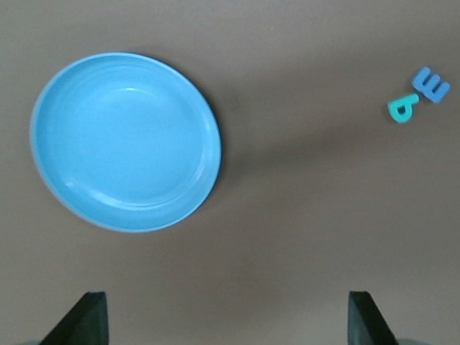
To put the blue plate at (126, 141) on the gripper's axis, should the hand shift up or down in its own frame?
up
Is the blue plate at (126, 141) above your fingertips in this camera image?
yes
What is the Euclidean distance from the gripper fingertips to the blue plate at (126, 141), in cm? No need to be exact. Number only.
32
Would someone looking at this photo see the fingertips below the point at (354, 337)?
no
